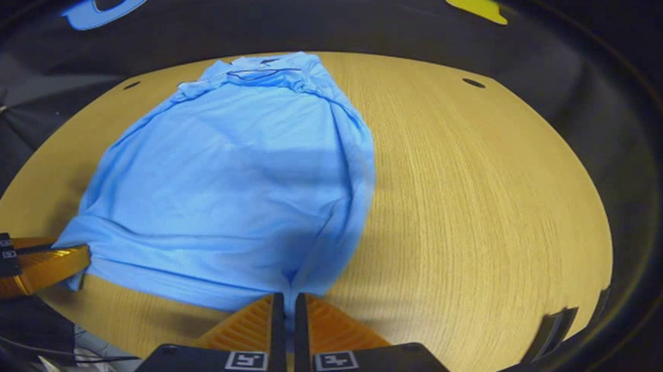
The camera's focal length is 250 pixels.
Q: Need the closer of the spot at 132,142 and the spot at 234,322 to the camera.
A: the spot at 234,322
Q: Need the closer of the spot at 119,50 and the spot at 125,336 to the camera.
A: the spot at 125,336
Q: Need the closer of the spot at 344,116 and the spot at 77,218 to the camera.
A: the spot at 77,218
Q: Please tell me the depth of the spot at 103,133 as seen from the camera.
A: 29.7 centimeters
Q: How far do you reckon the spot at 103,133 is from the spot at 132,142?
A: 17.2 centimeters
